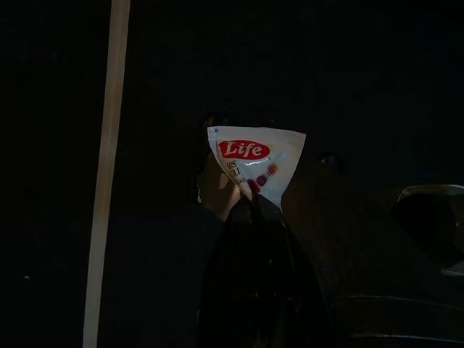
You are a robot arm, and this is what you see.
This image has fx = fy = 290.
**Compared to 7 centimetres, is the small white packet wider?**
no

